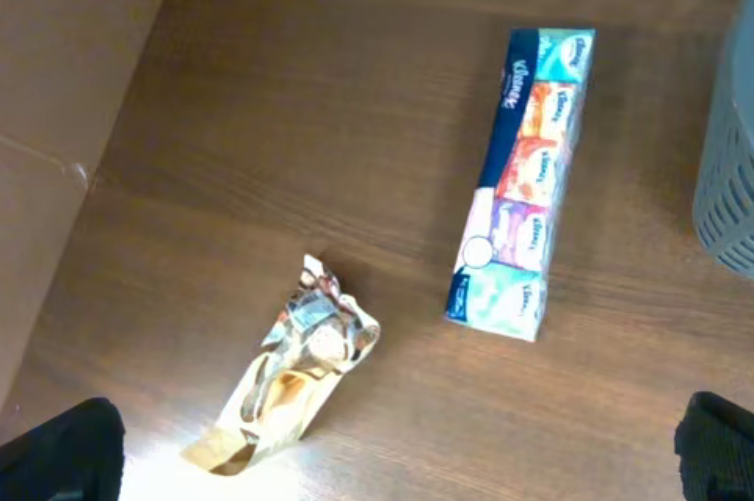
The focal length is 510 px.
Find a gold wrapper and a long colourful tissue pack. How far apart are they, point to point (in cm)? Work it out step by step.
Gold wrapper: at (320, 340), depth ≈ 44.0 cm
Long colourful tissue pack: at (505, 251), depth ≈ 40.8 cm
Gap across the image ≈ 17.3 cm
Depth gap = 44.0 - 40.8 = 3.2 cm
Straight-line distance = √(gap across the image² + depth gap²) = √(17.3² + 3.2²) = 17.6 cm
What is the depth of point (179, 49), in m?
0.626
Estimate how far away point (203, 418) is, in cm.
50.7
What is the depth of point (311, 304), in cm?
47.7
